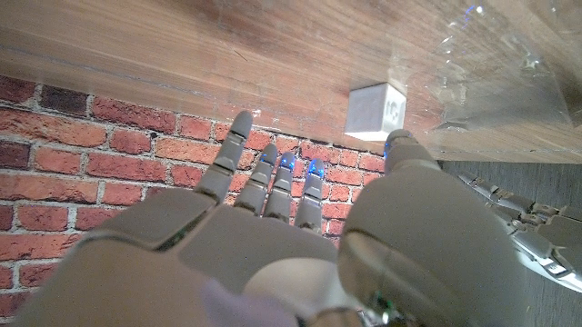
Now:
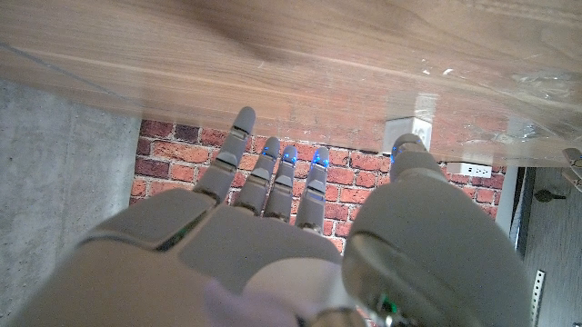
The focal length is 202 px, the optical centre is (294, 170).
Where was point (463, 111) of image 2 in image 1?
[461, 78]
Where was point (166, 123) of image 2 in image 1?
[23, 80]
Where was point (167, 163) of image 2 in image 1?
[27, 145]
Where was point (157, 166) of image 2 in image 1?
[5, 150]
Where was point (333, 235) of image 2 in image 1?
hidden
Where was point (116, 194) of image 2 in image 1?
out of view
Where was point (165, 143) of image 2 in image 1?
[21, 114]
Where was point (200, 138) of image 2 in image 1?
[91, 111]
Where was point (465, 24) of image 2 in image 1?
out of view
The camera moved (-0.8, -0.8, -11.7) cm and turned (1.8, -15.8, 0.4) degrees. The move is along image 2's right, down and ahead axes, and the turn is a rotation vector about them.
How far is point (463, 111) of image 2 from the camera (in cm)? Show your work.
Same point in image 1: (461, 78)
Lens distortion: small, but non-square pixels can throw off triangulation
Estimated depth ≈ 27.2 cm
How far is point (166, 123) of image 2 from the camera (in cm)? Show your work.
Same point in image 1: (23, 80)
Lens distortion: small, but non-square pixels can throw off triangulation
Estimated depth ≈ 75.1 cm
